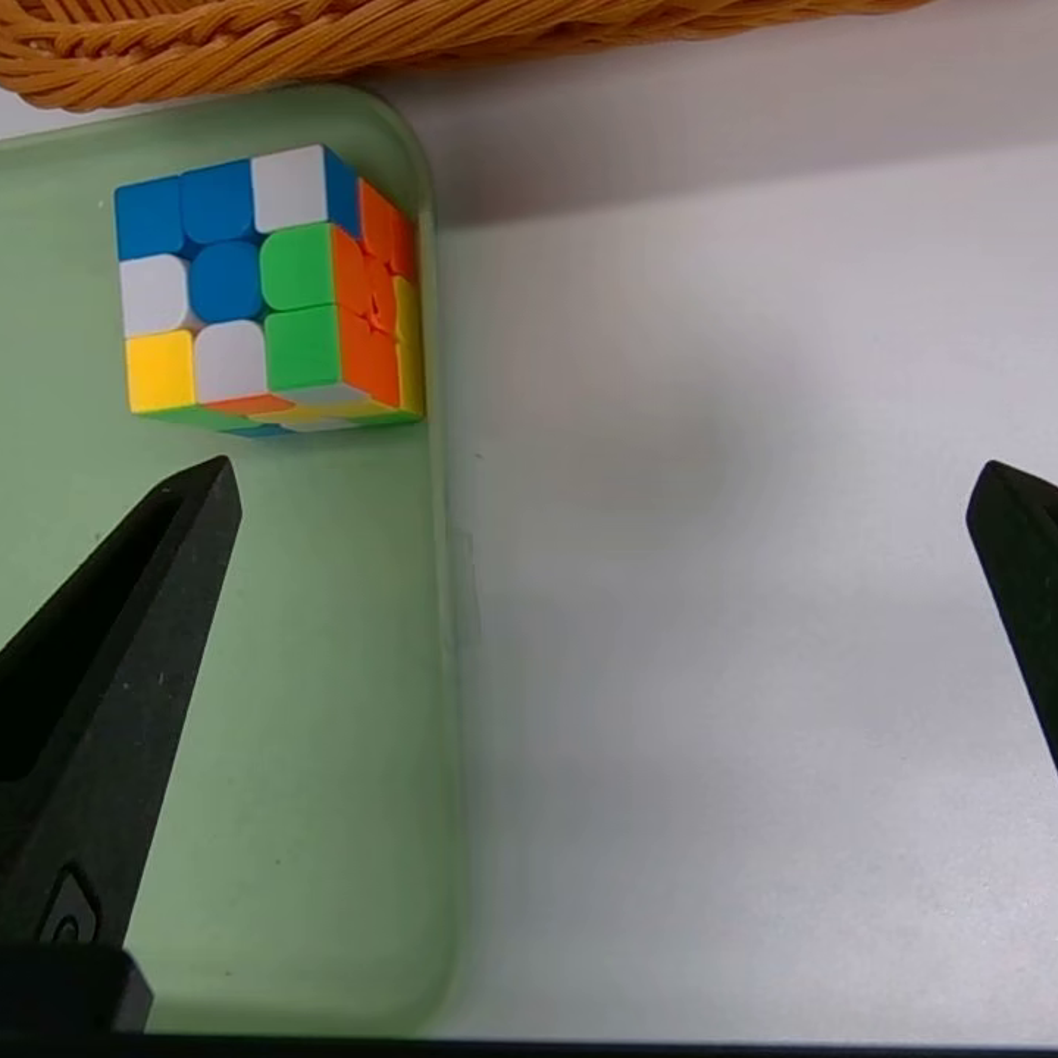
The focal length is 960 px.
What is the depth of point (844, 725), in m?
0.243
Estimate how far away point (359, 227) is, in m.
0.231
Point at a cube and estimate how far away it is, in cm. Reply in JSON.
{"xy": [271, 310], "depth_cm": 21.8}
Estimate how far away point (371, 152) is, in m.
0.275
